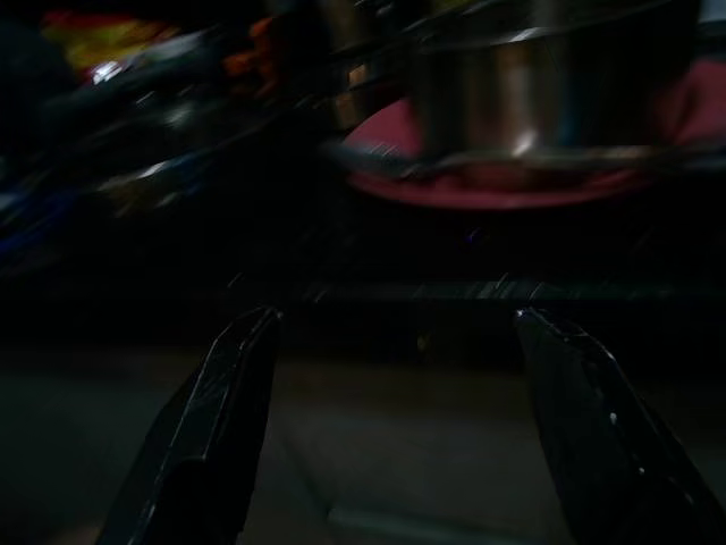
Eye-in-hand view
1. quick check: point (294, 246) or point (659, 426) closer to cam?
point (659, 426)
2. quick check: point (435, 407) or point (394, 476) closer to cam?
point (435, 407)
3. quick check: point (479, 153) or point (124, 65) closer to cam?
point (479, 153)
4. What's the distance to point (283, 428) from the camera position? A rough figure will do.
approximately 33 cm
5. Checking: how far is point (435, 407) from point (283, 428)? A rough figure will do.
approximately 12 cm
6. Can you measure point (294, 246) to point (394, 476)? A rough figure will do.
approximately 19 cm
